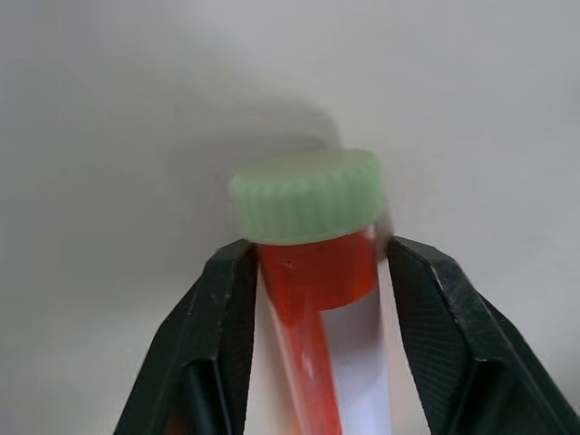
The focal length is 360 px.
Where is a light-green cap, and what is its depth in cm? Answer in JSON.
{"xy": [310, 195], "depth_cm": 7.4}
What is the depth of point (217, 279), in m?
0.074
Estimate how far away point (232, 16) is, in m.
0.087
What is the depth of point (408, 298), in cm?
8.4
